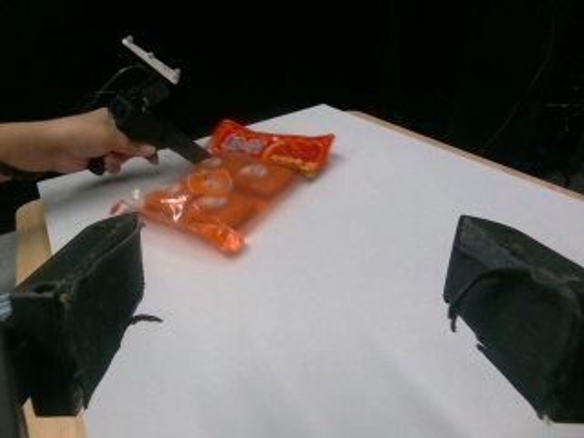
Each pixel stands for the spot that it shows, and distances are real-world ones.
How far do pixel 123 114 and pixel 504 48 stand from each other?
134.9cm

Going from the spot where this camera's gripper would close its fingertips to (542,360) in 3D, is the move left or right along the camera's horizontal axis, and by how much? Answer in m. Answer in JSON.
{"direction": "right", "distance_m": 0.045}

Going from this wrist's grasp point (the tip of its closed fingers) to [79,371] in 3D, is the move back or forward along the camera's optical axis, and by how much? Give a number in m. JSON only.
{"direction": "back", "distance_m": 0.046}

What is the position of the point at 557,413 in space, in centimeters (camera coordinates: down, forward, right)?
(3.4, 7.3, 4.6)

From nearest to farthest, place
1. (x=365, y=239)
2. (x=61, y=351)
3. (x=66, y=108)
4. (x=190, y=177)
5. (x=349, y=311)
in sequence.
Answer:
(x=61, y=351) → (x=349, y=311) → (x=365, y=239) → (x=190, y=177) → (x=66, y=108)

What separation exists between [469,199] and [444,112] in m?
1.235

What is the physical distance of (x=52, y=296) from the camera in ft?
0.195

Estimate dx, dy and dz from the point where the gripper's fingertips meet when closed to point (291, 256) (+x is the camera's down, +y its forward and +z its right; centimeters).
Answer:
(2.9, 26.6, 0.0)

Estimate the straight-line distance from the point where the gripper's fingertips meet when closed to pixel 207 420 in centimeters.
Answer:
18.7

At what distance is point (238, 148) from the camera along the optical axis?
549 millimetres

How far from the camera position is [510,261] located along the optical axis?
0.261 ft

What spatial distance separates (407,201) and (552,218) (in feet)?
0.445

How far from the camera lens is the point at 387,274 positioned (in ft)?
1.164

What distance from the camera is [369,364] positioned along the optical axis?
279 mm

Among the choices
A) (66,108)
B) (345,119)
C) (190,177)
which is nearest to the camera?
(190,177)

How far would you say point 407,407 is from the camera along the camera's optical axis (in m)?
0.252

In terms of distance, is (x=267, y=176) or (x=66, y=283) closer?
(x=66, y=283)

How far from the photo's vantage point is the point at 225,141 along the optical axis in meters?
0.571

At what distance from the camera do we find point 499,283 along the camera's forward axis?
0.081 meters

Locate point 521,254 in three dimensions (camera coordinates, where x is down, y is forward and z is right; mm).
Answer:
(7, 79, 43)

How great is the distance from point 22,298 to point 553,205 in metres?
0.489

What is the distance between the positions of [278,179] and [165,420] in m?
0.295

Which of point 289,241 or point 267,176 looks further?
point 267,176

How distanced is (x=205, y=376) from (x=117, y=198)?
11.80 inches

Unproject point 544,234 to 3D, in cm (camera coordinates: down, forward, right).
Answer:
(1.5, 39.5, 23.6)

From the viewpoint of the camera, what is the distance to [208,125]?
1338 mm

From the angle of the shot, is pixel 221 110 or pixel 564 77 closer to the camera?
pixel 221 110
